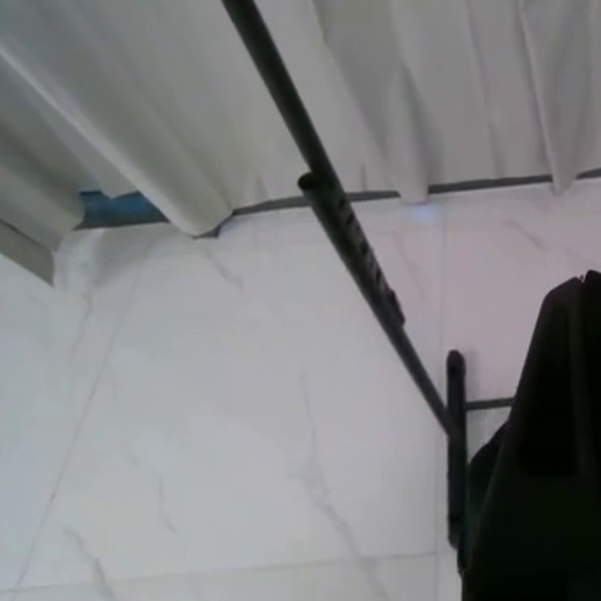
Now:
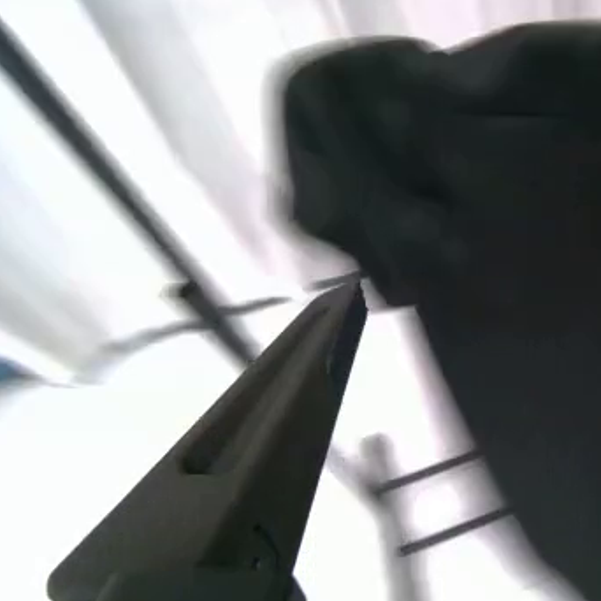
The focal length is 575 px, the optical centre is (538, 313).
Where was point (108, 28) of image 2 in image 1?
out of view
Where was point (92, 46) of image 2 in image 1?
out of view
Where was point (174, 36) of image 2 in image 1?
out of view
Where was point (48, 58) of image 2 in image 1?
out of view
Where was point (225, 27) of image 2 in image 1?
out of view
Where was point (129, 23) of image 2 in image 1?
out of view
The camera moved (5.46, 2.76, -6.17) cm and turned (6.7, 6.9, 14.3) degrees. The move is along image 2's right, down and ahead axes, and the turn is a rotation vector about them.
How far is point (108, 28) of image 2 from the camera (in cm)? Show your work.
Match in image 1: out of view, so can't triangulate
Estimated depth ≈ 98.9 cm
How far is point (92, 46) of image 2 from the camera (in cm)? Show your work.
Match in image 1: out of view, so can't triangulate
Estimated depth ≈ 99.3 cm
